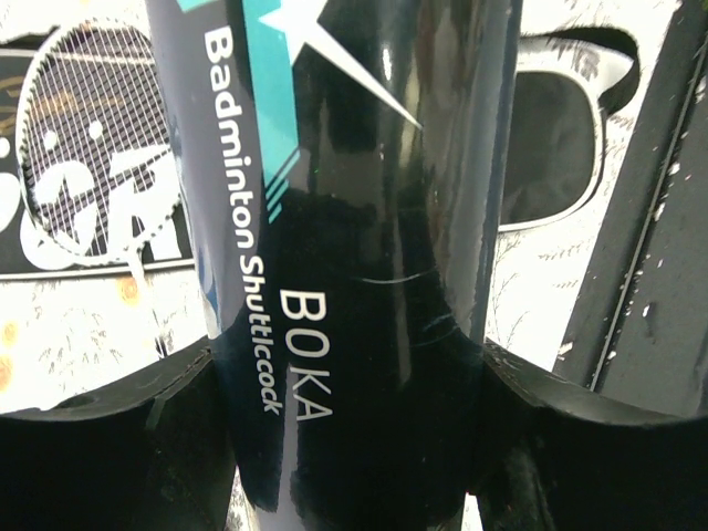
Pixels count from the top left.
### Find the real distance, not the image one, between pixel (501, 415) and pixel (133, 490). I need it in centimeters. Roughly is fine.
7 centimeters

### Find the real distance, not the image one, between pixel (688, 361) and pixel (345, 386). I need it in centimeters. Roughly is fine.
25 centimeters

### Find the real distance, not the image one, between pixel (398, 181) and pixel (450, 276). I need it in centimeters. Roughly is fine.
2 centimeters

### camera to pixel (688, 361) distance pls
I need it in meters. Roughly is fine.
0.23 meters

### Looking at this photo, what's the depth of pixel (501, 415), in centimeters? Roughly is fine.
9 centimeters

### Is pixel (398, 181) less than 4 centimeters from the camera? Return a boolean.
false

